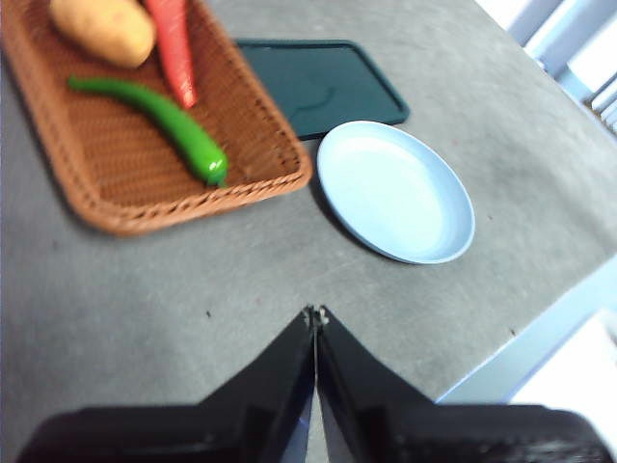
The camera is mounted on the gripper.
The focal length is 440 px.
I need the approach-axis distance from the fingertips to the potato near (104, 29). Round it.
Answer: 12 in
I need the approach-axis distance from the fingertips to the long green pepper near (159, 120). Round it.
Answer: 12 in
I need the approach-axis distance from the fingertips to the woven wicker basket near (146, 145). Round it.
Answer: 11 in
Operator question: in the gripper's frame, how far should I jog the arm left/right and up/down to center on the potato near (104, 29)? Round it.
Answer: 7 in left; 4 in up
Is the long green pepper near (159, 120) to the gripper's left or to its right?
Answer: left
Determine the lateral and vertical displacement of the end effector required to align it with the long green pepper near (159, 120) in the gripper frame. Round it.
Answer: 6 in left; 1 in up
